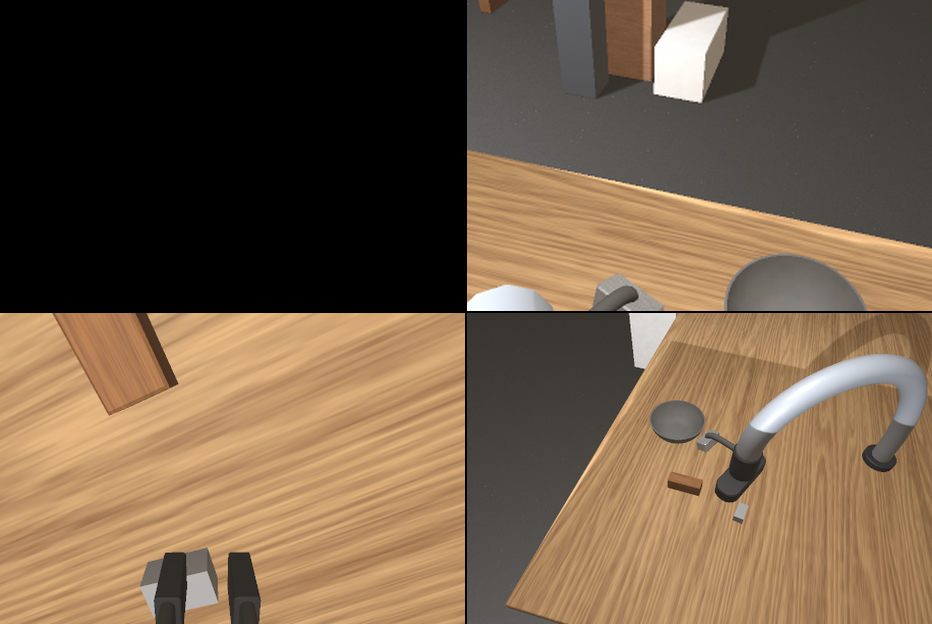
* **jaw tip to the block at (197, 581) distance:** 32 mm
